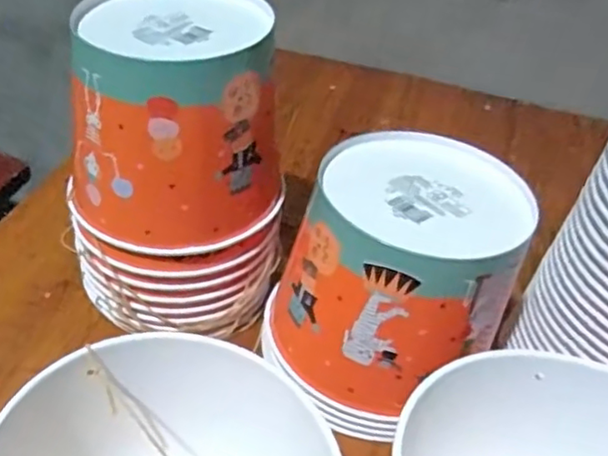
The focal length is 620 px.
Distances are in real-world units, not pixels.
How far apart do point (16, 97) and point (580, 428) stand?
1.093 metres

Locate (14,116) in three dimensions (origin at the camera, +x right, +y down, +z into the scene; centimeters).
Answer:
(-56.6, -22.1, 115.1)

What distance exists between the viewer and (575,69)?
83.0cm

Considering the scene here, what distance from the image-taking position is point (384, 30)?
903 millimetres

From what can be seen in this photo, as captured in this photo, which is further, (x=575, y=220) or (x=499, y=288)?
(x=575, y=220)

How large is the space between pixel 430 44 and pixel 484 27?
2.64 inches

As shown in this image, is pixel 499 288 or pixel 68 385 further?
pixel 499 288

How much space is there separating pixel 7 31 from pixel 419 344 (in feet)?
3.247

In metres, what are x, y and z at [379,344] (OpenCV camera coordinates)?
(0.045, 0.073, 0.396)

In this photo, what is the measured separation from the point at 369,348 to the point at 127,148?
0.198 m

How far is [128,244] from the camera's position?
426mm

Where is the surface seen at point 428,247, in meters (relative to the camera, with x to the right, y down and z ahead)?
(0.067, 0.012, 0.367)

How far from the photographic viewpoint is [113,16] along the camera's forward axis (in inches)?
16.11

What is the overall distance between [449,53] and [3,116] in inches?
32.35

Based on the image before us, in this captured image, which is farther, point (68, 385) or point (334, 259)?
point (334, 259)

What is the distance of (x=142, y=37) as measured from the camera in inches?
15.66

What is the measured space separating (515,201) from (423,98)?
0.476 meters

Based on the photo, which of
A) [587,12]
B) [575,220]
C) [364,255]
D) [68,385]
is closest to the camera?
[68,385]

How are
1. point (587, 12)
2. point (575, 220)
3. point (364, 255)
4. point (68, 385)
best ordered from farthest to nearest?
1. point (587, 12)
2. point (575, 220)
3. point (364, 255)
4. point (68, 385)

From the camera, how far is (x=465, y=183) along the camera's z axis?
43.3 cm

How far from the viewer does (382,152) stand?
44.5 centimetres

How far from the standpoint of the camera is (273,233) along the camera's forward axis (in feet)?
1.590

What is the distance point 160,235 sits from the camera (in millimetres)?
421
